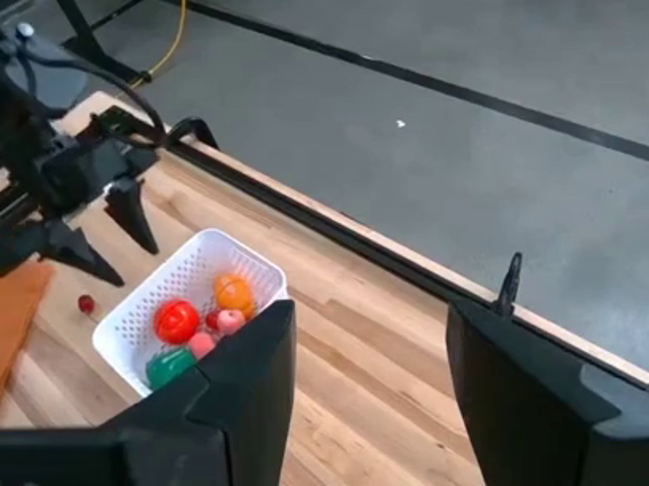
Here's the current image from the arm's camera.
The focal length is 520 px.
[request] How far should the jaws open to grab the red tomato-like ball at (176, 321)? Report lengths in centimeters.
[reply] 5.3 cm
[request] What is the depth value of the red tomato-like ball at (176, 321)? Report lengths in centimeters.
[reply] 61.4 cm
